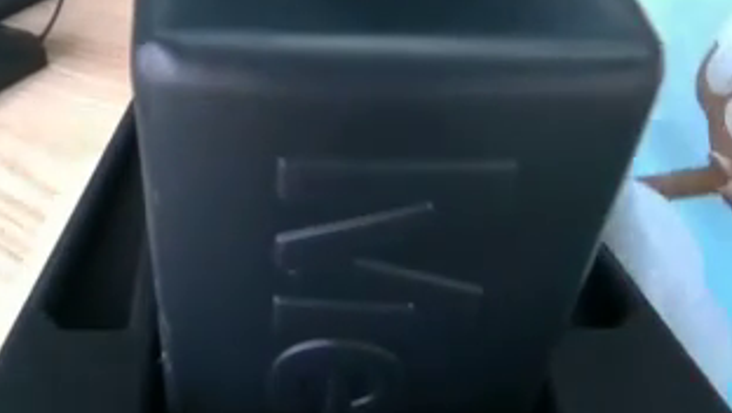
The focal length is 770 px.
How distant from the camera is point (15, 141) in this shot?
334mm

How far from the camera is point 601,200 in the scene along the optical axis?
61mm

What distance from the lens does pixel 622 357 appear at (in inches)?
3.31

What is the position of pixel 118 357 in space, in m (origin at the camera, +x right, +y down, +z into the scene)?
(-0.025, 0.015, 0.075)

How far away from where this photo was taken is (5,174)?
1.027ft

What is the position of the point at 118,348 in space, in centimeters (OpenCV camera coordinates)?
(-2.5, 1.4, 7.6)

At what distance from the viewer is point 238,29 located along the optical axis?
1.99 inches

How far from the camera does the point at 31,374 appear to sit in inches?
2.83

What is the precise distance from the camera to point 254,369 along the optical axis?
0.071 m

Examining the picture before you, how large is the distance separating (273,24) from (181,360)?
3.4 centimetres

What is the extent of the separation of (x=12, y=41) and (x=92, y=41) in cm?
4.8

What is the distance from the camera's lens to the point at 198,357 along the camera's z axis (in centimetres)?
6.9

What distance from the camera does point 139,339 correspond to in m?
0.077

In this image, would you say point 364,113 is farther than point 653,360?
No

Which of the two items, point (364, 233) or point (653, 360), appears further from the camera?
point (653, 360)

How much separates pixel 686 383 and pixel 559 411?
0.014 m

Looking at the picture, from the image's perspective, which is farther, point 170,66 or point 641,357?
point 641,357

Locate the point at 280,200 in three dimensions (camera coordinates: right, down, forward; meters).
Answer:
(-0.007, 0.000, 0.058)
